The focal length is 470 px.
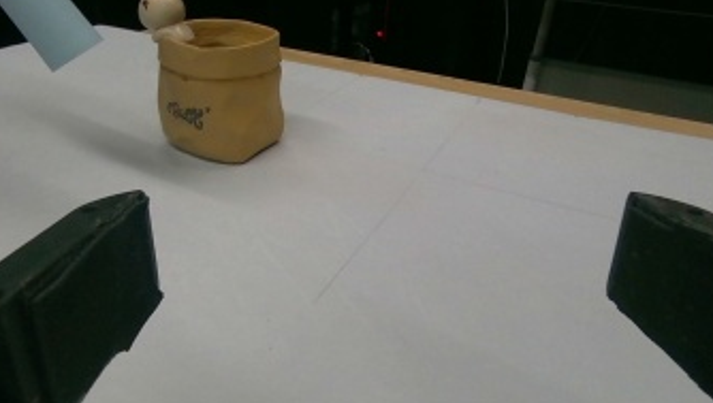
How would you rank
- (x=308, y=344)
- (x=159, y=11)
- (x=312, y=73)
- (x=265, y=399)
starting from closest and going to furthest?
(x=265, y=399) → (x=308, y=344) → (x=159, y=11) → (x=312, y=73)

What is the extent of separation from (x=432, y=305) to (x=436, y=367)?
32mm

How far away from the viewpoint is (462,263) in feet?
0.753

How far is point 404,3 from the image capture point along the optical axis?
1868mm

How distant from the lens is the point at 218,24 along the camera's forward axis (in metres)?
0.316

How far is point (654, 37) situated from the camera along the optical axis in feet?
4.709

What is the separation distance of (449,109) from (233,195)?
8.09 inches

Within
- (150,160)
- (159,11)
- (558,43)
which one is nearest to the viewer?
(159,11)

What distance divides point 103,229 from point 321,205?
19.7cm

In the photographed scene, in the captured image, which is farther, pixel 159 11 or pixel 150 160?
pixel 150 160

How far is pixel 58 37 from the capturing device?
8.84 inches

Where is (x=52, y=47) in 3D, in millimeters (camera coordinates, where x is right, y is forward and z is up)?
(-153, 226, 77)

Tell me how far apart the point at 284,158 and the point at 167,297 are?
136 millimetres

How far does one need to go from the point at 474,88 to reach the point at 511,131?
140 millimetres

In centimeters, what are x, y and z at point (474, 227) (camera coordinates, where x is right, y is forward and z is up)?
(6.4, 25.5, -1.4)

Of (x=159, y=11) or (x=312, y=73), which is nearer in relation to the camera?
(x=159, y=11)

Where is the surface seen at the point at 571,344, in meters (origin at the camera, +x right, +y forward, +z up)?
(0.087, 0.191, -0.058)

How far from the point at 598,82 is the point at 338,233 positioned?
1599 millimetres

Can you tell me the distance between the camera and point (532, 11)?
1.529 metres

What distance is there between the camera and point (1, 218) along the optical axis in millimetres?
245

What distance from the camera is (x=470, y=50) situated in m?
1.692

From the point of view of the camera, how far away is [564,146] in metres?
0.340
